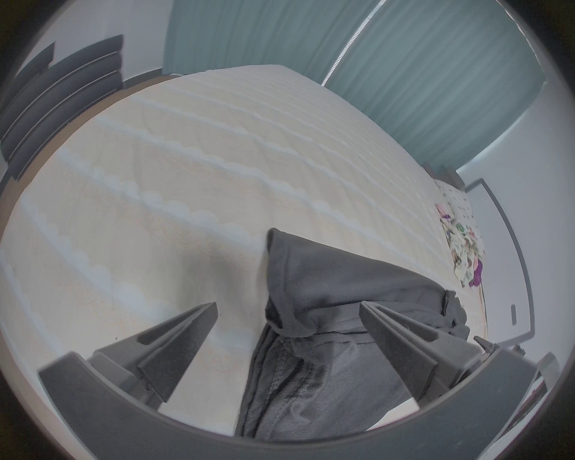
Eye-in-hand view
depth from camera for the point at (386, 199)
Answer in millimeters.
I'd say 292 mm.
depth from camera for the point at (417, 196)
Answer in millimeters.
I'd say 447 mm.
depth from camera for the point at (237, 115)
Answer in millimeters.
I'd say 210 mm.
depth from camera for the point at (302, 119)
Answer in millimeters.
I'd say 296 mm.
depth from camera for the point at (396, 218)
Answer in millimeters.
I'd say 277 mm.
